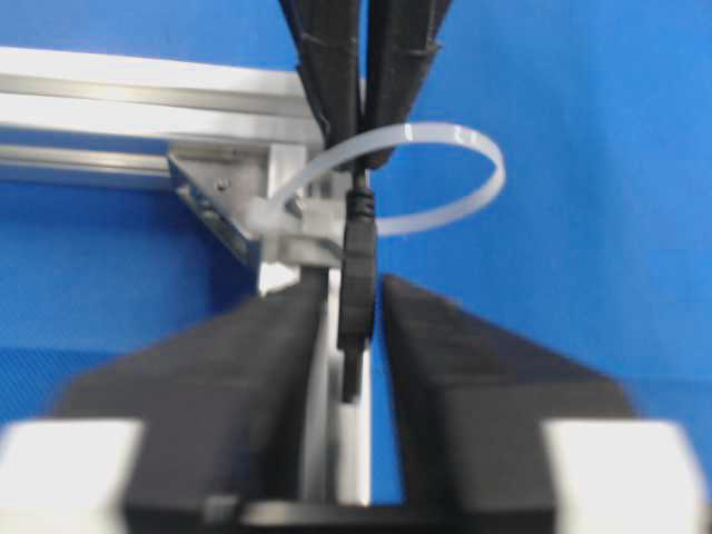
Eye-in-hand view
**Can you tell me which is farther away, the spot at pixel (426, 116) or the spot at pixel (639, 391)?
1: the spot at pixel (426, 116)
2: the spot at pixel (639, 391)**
1: the spot at pixel (426, 116)

